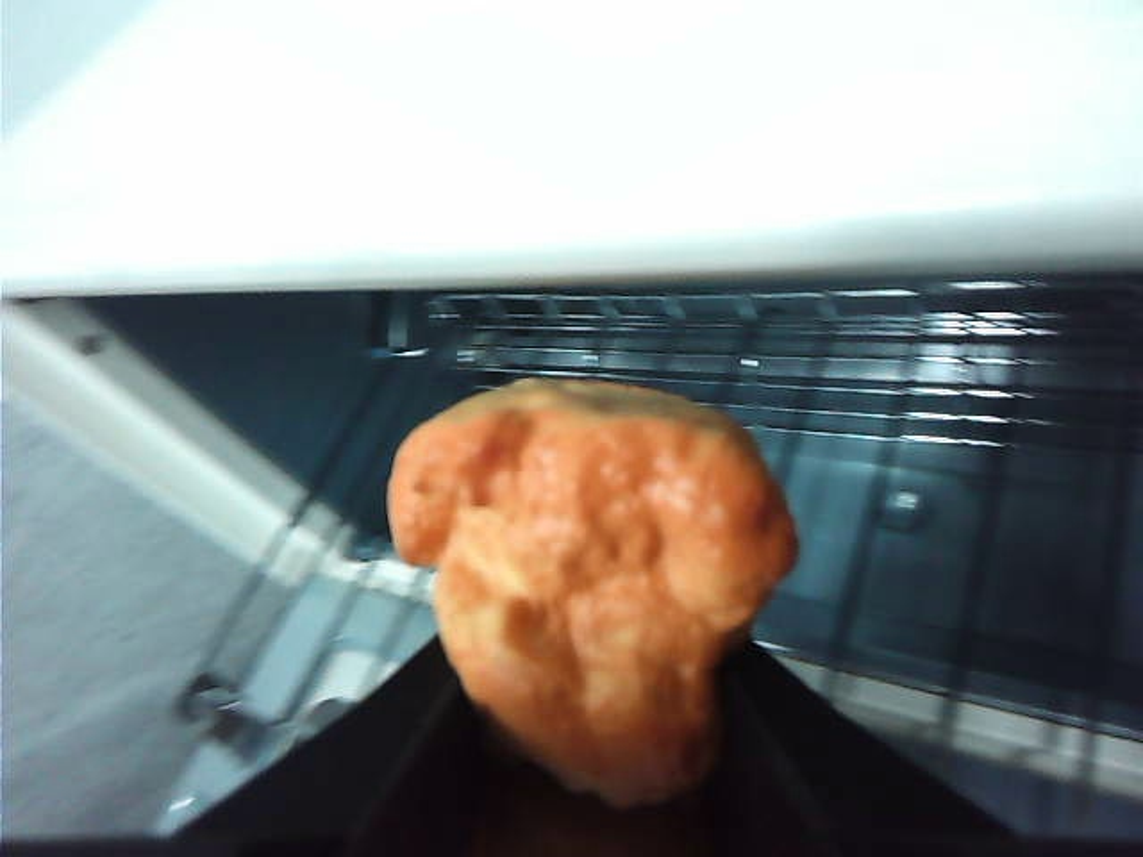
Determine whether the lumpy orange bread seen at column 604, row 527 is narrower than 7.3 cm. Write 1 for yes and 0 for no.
1
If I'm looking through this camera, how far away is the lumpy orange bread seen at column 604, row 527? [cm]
Maybe 8.5 cm.
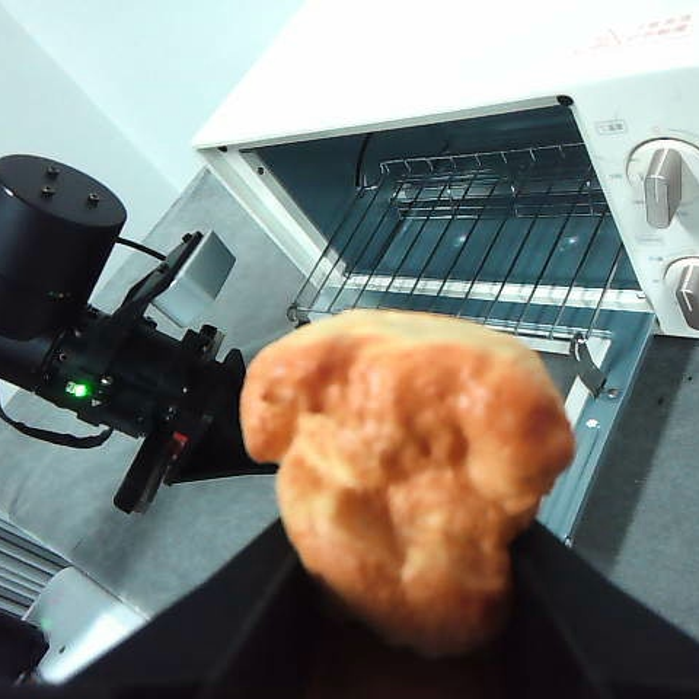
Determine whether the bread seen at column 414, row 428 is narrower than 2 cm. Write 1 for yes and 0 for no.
0
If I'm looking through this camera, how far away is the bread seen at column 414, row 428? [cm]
Maybe 8.4 cm.
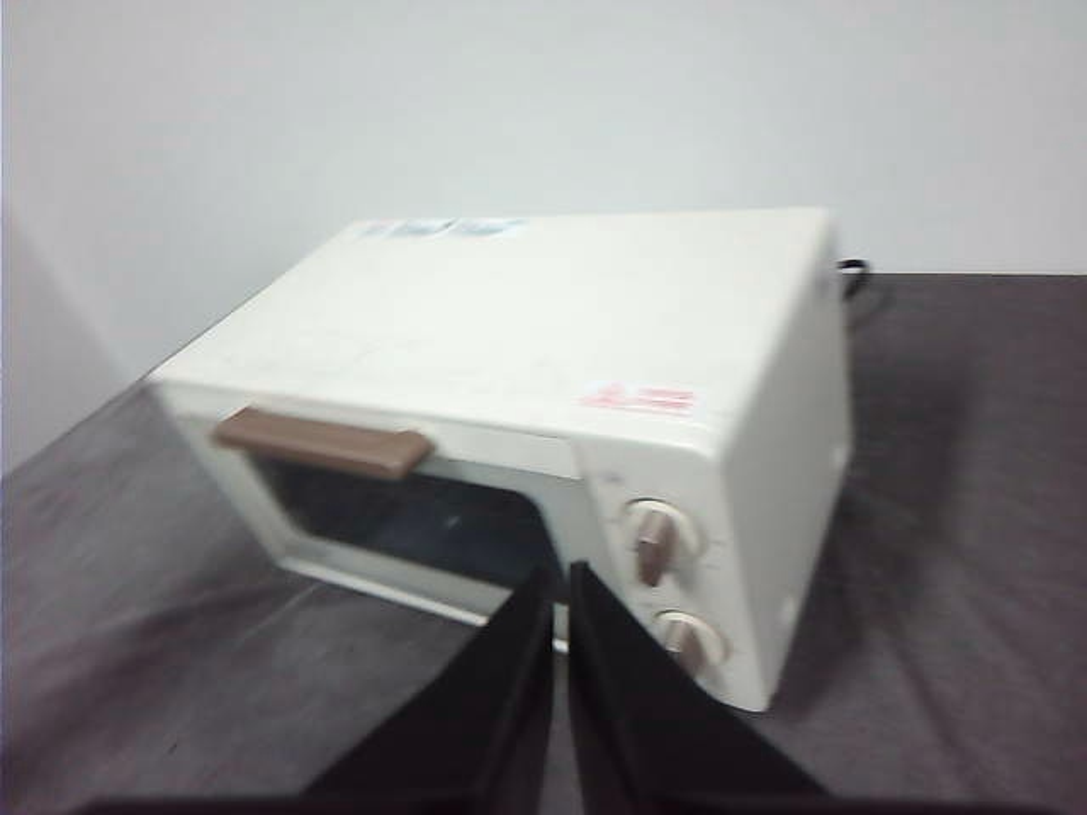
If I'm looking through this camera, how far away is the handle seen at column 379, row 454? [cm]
Maybe 36.5 cm.
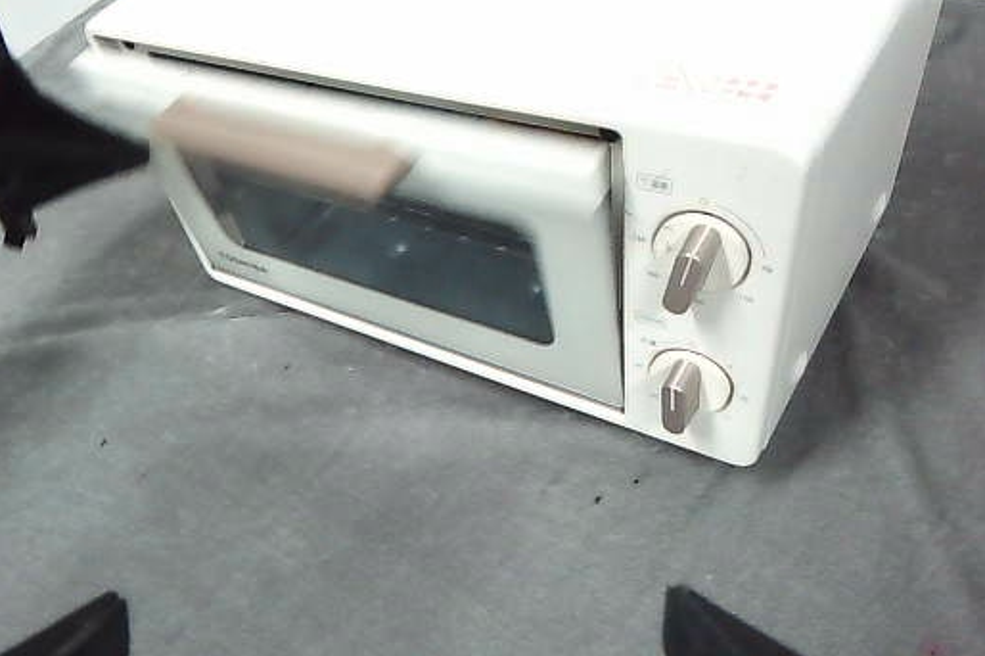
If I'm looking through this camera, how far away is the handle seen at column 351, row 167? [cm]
Maybe 36.7 cm.
